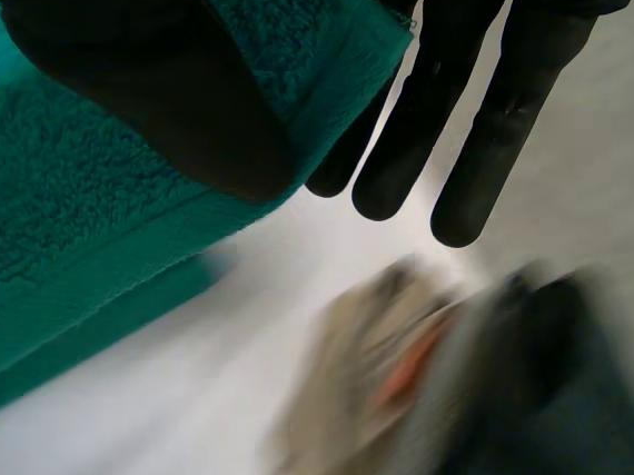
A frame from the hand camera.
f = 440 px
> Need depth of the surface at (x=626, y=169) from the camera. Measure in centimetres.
Around 49.5 cm.
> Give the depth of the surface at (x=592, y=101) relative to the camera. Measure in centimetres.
Roughly 49.0 cm.
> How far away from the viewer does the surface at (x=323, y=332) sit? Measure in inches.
The depth is 12.6 in.
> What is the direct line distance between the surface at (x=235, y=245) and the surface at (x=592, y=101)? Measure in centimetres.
Approximately 44.6 cm.
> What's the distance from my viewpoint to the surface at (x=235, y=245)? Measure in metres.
About 0.299 m from the camera.
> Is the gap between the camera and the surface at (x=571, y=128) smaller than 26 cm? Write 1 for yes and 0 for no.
0
